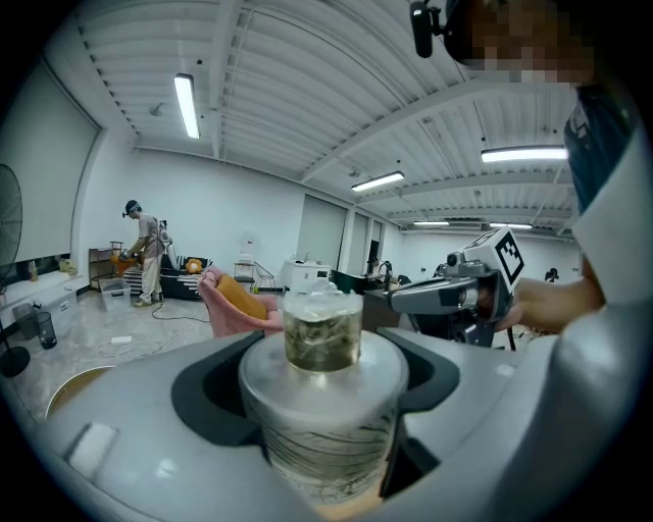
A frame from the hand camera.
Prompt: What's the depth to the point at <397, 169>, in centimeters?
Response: 262 centimeters.

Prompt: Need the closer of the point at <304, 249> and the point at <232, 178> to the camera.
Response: The point at <232, 178>.

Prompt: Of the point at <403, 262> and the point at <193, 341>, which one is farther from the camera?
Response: The point at <403, 262>.

